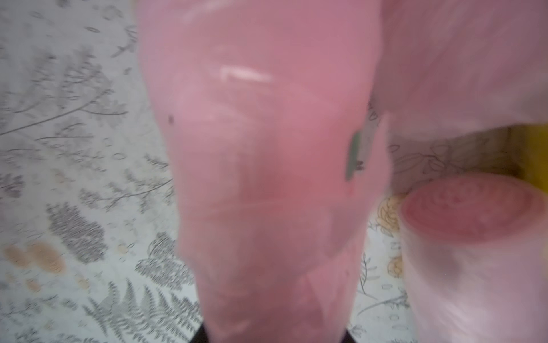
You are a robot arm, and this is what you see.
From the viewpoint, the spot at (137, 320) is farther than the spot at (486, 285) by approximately 13 centimeters.
